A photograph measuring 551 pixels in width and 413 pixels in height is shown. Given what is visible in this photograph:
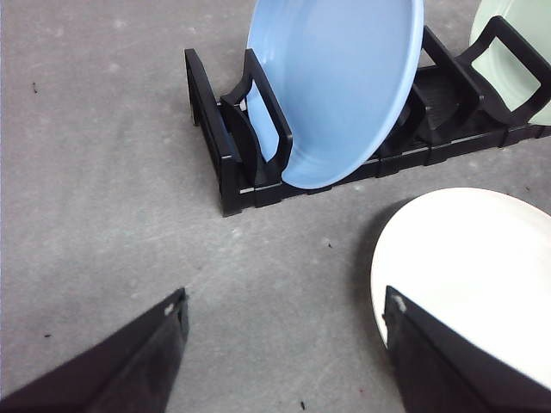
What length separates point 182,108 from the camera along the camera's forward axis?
39.9 centimetres

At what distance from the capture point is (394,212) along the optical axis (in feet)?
1.188

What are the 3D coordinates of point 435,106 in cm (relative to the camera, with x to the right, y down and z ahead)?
(16.1, -10.9, 42.7)

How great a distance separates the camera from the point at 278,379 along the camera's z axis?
0.275 meters

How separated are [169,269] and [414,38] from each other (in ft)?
0.775

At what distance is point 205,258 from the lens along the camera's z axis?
1.037 feet

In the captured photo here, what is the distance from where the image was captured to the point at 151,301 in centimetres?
29.3

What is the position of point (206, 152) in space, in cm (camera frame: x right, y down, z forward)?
(-7.7, -5.1, 37.3)

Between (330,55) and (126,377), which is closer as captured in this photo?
(126,377)

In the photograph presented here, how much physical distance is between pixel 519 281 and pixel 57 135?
16.88 inches

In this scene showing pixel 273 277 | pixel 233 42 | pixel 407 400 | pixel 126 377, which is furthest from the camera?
pixel 233 42

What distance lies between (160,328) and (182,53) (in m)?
0.408

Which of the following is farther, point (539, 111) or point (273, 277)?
point (539, 111)

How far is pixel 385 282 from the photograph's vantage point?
0.303 metres

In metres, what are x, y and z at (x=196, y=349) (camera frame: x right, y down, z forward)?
(-0.064, 0.102, 0.279)

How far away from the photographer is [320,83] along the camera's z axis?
0.328 m

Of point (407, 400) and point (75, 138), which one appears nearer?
point (407, 400)

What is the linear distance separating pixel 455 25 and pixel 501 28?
0.143 m

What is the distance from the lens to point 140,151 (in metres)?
0.364

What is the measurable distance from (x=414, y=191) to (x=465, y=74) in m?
0.112

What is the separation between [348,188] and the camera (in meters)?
0.371

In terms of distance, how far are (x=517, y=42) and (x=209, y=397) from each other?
426mm

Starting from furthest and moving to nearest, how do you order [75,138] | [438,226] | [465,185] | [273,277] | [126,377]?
[465,185] → [75,138] → [438,226] → [273,277] → [126,377]
